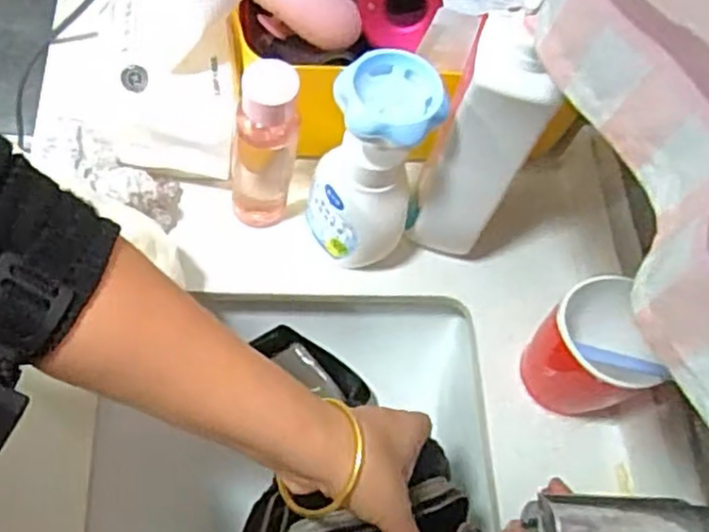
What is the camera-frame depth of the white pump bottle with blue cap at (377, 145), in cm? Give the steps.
Edge pixels: (408, 52), (330, 258)
Real span parallel to the image plane ≈ 15.9 cm
Span in the image = √((408 - 330)² + (258 - 52)²) = 220 px
Focal length ≈ 730 px
Distance = focal length · real span / span in the image = 730 · 15.9 / 220 = 52.8 cm
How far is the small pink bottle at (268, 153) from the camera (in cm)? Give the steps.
Edge pixels: (273, 59), (258, 227)
Real span parallel to the image plane ≈ 12.6 cm
Span in the image = √((273 - 258)² + (227 - 59)²) = 169 px
Distance = focal length · real span / span in the image = 730 · 12.6 / 169 = 54.4 cm
